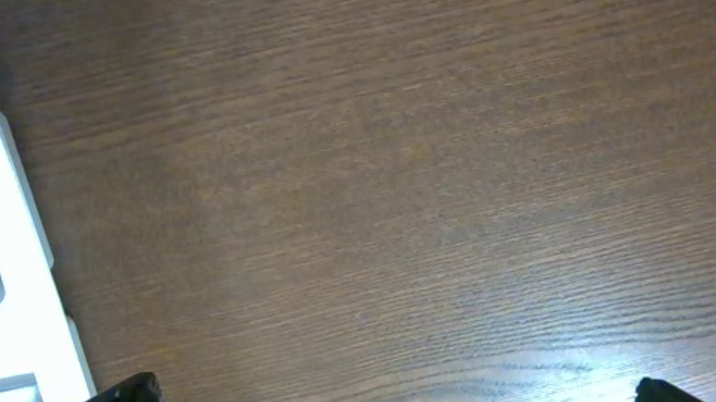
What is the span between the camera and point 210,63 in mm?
257

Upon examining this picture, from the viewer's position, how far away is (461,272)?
253 mm

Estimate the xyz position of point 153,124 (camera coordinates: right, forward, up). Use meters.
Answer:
(-0.104, 0.259, 0.039)

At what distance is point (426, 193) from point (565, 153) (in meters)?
0.076

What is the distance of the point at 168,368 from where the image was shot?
0.862 feet

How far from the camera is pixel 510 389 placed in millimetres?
253

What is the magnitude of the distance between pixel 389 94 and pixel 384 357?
139mm

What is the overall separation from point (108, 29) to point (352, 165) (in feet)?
0.462

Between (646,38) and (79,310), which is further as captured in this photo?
(79,310)

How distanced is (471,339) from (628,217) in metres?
0.106

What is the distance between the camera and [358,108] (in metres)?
0.253

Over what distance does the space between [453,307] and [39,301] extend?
0.635ft

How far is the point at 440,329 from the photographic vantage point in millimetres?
254

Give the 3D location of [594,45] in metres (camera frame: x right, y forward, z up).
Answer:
(0.123, 0.245, 0.081)

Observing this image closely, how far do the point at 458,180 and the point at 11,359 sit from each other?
24.4 cm

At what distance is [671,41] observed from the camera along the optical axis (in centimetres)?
24.3

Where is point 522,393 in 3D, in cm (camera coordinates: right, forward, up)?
(8.9, 25.2, -10.5)

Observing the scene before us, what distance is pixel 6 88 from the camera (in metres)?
0.263

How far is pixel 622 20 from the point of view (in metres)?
0.244

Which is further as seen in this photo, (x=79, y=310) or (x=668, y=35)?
(x=79, y=310)
